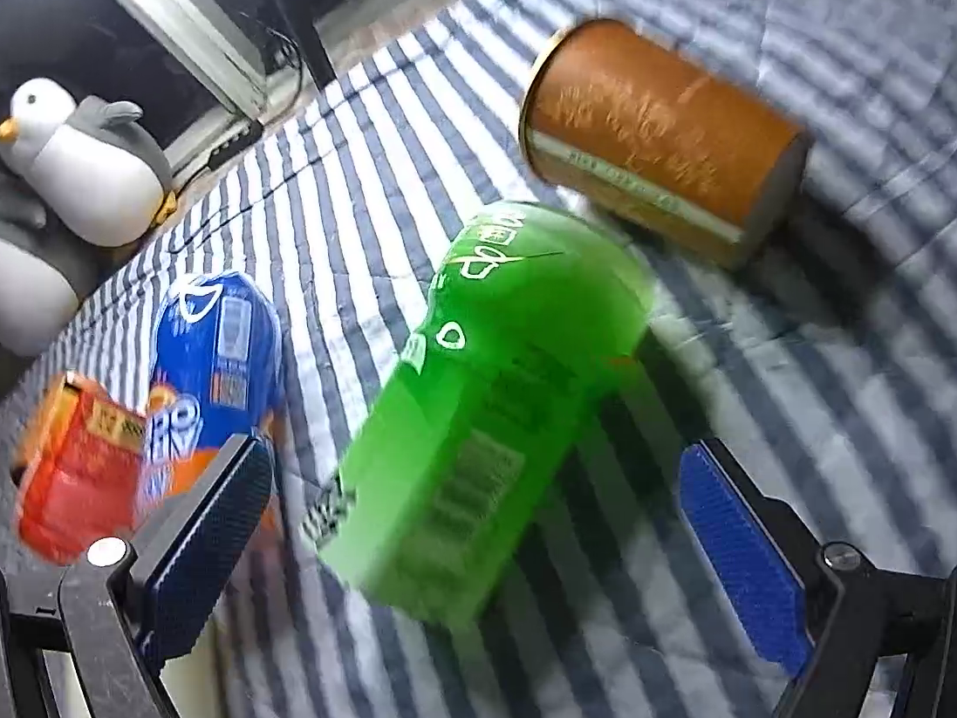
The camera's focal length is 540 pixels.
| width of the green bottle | 54mm. |
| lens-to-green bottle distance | 141mm. |
